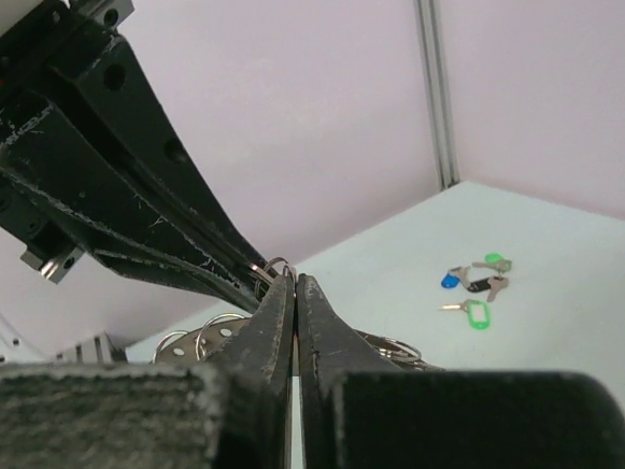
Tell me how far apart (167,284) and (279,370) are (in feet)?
0.444

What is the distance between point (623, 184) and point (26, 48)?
755 millimetres

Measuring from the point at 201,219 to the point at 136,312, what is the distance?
66.2cm

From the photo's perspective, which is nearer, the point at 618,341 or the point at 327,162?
the point at 618,341

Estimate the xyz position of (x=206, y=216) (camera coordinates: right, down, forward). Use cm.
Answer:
(-3.9, -0.6, 16.6)

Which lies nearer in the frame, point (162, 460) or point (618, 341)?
point (162, 460)

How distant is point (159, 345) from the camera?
0.688 meters

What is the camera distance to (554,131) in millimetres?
730

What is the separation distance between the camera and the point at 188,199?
0.161 m

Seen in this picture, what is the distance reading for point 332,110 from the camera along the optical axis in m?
0.823

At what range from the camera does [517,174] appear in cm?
82.5

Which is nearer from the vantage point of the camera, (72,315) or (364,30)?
(72,315)

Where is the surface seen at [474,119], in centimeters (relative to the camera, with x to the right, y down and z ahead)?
(29.9, -21.2, 86.1)

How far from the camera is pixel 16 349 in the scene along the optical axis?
398 millimetres

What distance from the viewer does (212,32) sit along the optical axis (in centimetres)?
68.9

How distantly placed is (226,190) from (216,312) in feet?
0.664

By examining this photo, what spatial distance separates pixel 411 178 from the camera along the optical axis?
3.124 feet
